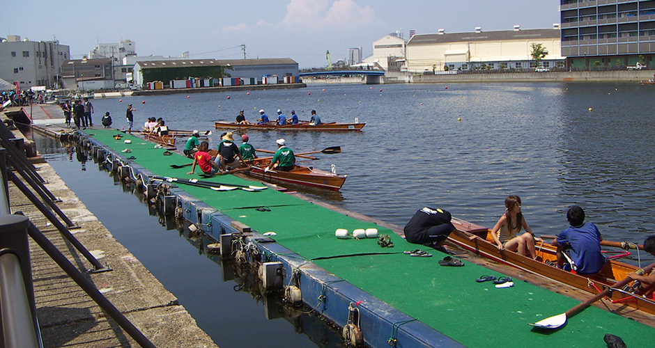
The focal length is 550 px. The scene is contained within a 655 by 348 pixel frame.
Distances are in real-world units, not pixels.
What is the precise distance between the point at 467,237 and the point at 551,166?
57.1ft

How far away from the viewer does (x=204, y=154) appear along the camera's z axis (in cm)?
1939

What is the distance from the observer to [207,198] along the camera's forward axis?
1614cm

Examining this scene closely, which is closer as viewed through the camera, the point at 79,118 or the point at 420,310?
the point at 420,310

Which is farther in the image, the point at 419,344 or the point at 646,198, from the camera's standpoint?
the point at 646,198

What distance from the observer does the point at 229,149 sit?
20.6 m

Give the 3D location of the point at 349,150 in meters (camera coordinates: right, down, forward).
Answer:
(1.36, -1.44, 33.84)

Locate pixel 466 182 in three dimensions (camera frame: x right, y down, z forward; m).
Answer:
(5.88, 0.37, 23.14)

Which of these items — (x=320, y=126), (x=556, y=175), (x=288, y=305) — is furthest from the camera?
(x=320, y=126)

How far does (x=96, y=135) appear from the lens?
36.6 meters

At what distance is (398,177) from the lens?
81.0ft

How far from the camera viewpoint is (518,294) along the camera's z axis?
821cm

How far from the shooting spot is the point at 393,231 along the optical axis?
481 inches

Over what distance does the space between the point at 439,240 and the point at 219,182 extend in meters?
9.96

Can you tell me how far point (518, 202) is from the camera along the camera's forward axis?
10.6 meters

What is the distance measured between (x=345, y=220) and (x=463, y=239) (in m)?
2.93

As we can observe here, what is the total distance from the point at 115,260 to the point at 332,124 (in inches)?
1246

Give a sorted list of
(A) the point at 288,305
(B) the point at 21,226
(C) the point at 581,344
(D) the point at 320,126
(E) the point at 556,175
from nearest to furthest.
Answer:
(B) the point at 21,226 < (C) the point at 581,344 < (A) the point at 288,305 < (E) the point at 556,175 < (D) the point at 320,126

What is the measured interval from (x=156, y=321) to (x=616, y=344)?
19.6 ft

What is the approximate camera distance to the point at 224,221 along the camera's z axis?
13211 mm

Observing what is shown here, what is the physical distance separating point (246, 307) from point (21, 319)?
23.6 feet

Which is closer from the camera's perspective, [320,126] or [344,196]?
[344,196]

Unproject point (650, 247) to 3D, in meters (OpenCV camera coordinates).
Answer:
(4.72, 1.07, 7.99)
